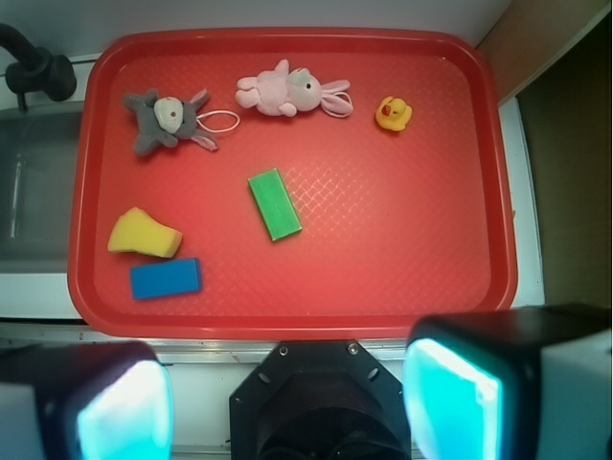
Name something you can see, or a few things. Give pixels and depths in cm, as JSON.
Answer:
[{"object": "gray animal", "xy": [165, 120], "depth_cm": 26.5}]

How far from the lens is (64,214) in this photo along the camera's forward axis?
297 mm

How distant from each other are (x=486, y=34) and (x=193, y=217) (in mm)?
331

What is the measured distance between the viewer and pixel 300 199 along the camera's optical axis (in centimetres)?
29.2

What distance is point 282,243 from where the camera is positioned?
0.288 metres

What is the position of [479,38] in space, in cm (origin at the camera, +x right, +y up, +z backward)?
(18.5, 19.3, -29.1)

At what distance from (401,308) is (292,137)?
0.187 meters

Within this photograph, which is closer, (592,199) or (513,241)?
(592,199)

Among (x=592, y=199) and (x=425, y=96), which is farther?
(x=425, y=96)

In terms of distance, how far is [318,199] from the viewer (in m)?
0.292

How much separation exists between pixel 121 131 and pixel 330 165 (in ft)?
0.671

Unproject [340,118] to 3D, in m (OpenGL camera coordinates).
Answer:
(0.047, 0.110, -0.297)

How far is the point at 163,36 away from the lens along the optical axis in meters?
0.295

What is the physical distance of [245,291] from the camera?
28.5 centimetres

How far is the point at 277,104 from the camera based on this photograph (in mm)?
277

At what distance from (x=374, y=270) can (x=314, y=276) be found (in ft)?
0.178

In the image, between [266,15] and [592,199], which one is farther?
[266,15]

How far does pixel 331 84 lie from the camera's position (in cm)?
28.6
